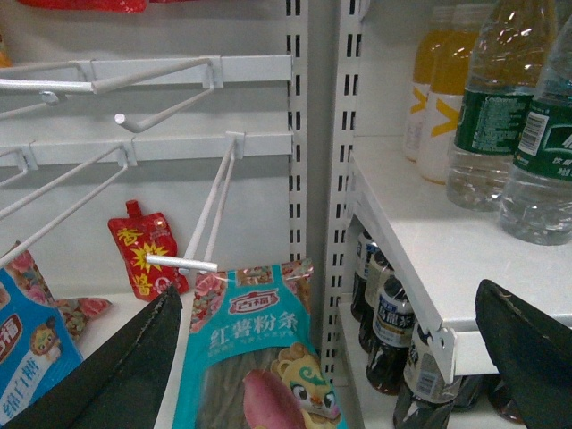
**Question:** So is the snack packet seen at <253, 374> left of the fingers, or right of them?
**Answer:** left

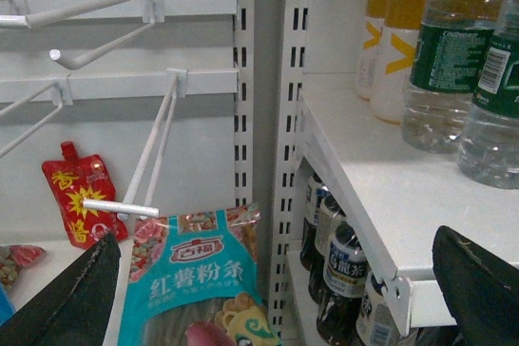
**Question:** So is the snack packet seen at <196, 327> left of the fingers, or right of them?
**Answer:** left

